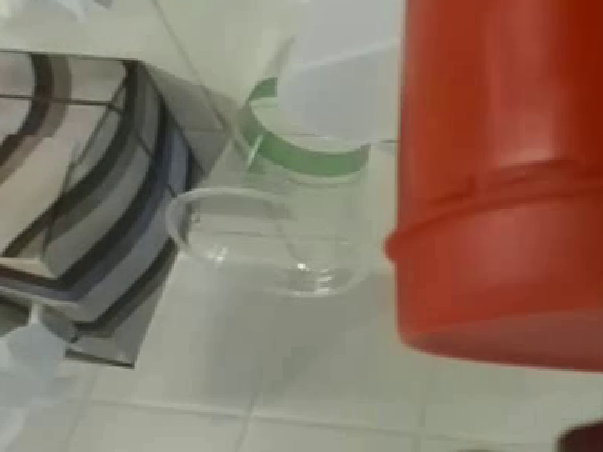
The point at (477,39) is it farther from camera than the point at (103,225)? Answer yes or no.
No.
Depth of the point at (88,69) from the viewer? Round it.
Around 0.65 metres.
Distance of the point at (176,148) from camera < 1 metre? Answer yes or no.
Yes.
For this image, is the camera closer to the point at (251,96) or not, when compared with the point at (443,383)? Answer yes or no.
Yes.
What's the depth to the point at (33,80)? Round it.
Around 0.65 metres.
